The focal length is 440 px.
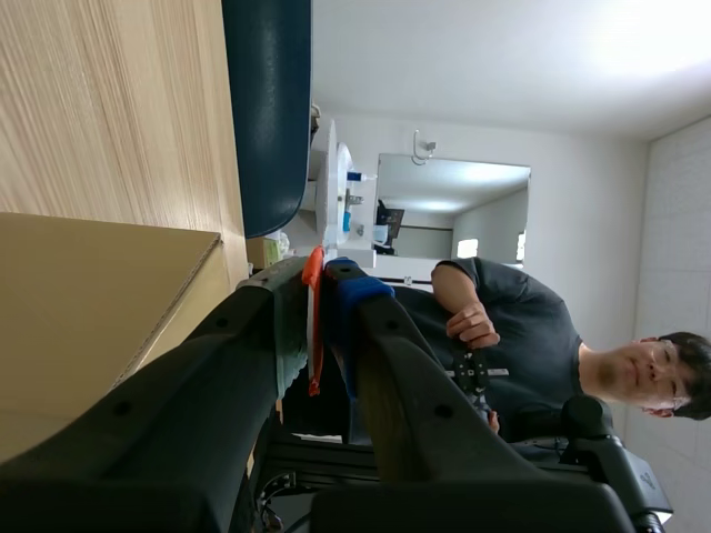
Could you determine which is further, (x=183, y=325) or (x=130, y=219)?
(x=130, y=219)

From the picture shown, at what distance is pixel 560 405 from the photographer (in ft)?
3.332

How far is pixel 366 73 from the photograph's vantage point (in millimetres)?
2140

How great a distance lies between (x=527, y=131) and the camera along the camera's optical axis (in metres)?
2.596

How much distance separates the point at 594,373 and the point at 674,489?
1.762m

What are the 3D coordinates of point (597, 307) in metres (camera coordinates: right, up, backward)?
(1.408, -0.260, -2.591)

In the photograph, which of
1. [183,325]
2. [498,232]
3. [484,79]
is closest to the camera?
[183,325]

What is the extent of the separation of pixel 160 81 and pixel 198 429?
32.3cm

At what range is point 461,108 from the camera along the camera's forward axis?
2394 millimetres

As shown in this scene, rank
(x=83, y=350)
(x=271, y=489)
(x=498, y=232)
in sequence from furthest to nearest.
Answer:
(x=498, y=232)
(x=271, y=489)
(x=83, y=350)

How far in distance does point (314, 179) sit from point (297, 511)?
6.308 feet

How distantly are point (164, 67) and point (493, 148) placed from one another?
8.296ft

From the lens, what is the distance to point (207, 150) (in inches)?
16.64

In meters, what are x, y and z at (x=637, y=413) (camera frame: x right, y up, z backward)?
(1.576, -0.861, -2.464)

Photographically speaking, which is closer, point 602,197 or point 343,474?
point 343,474

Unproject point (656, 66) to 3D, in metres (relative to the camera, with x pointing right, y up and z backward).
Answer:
(1.242, 0.838, -1.815)

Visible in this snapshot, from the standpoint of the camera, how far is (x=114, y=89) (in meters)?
0.267

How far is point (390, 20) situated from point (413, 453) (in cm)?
191.3

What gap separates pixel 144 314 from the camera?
0.142 m

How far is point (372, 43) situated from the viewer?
1879 millimetres

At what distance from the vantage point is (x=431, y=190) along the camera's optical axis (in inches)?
112.15

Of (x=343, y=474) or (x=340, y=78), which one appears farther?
(x=340, y=78)

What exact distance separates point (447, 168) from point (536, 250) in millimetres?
732
